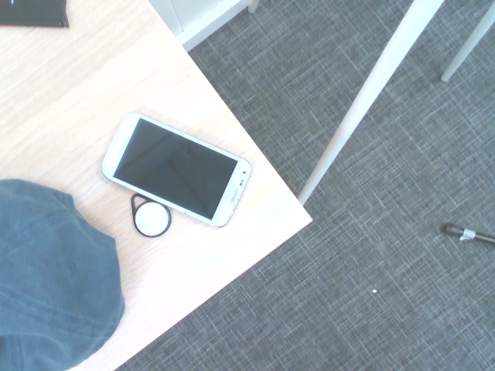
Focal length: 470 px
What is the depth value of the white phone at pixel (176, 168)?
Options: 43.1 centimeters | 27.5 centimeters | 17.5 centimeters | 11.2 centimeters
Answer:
43.1 centimeters
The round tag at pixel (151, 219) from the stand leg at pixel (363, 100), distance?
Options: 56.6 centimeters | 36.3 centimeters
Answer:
36.3 centimeters
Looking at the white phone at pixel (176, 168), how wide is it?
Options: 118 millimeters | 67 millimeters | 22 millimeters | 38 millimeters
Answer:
67 millimeters
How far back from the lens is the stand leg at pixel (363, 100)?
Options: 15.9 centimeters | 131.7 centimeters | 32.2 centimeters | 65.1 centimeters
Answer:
65.1 centimeters
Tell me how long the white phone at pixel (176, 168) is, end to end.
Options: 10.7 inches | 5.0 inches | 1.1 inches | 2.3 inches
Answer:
5.0 inches
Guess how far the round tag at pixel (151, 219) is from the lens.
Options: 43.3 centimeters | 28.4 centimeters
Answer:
43.3 centimeters
